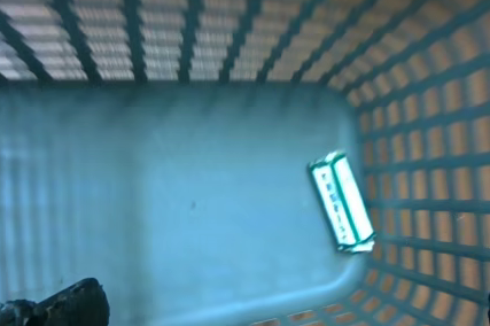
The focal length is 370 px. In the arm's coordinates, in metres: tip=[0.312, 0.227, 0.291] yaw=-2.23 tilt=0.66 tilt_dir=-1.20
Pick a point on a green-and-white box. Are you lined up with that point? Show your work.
Green-and-white box: at (331, 172)
Spot straight below the gripper: (192, 229)
Offset right in the picture ≈ 0.127 m
Offset up in the picture ≈ 0.054 m
Picture right, in the arm's axes = (cos(yaw), sin(yaw)) = (cos(-2.23), sin(-2.23)) = (-0.612, -0.790)
Picture up, in the arm's axes = (-sin(yaw), cos(yaw)) = (0.790, -0.612)
Move = offset right × picture right + offset up × picture up = 0.127 × (-0.612, -0.790) + 0.054 × (0.790, -0.612) = (-0.035, -0.133) m
Goal = tip + move = (0.312, 0.227) + (-0.035, -0.133) = (0.277, 0.094) m
Distance to move = √((-0.035)² + (-0.133)²) = 0.138 m
Lined up (within 0.02 m)? 0.138 ≥ 0.02, so no
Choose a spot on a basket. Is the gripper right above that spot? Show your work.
Basket: at (153, 82)
Spot straight below the gripper: (192, 229)
Offset right in the picture ≈ -0.040 m
Offset up in the picture ≈ 0.127 m
Picture right, in the arm's axes = (cos(yaw), sin(yaw)) = (cos(-2.23), sin(-2.23)) = (-0.612, -0.790)
Picture up, in the arm's axes = (-sin(yaw), cos(yaw)) = (0.790, -0.612)
Move = offset right × picture right + offset up × picture up = -0.040 × (-0.612, -0.790) + 0.127 × (0.790, -0.612) = (0.125, -0.046) m
Goal = tip + move = (0.312, 0.227) + (0.125, -0.046) = (0.437, 0.181) m
Distance to move = √(0.125² + (-0.046)²) = 0.133 m
Lined up (within 0.02 m)? 0.133 ≥ 0.02, so no
